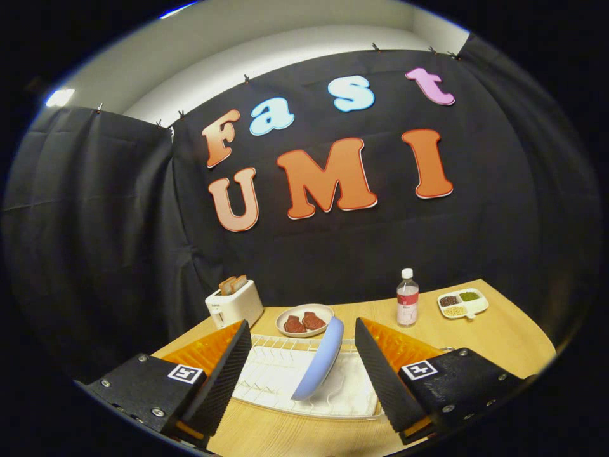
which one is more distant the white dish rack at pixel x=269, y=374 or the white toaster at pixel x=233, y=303 That's the white toaster.
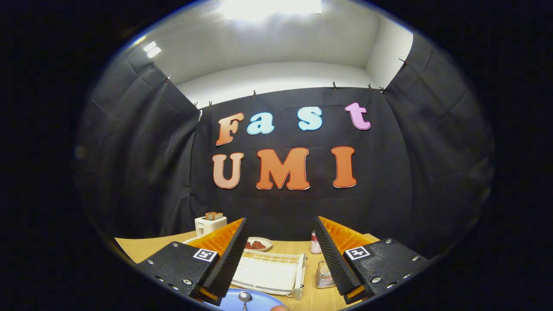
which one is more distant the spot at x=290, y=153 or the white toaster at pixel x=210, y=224 That's the spot at x=290, y=153.
